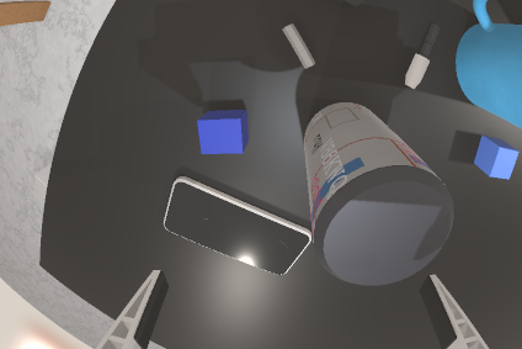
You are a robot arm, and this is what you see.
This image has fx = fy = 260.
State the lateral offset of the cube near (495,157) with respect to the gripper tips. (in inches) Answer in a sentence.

I need to move sideways to line up with the cube near (495,157), and the move is 7.0 inches right.

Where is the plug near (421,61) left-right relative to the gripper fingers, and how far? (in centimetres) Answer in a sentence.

The off-center distance of the plug near (421,61) from the gripper centerline is 9.4 centimetres right.

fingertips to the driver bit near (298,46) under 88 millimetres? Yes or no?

No

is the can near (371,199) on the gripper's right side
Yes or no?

Yes

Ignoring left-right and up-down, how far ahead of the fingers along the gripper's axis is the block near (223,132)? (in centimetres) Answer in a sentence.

In the pointing direction, the distance still to close between the jaws and the block near (223,132) is 11.3 centimetres.

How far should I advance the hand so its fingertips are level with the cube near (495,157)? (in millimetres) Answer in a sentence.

Measured along the approach axis, the fingertips are short of the cube near (495,157) by 104 millimetres.

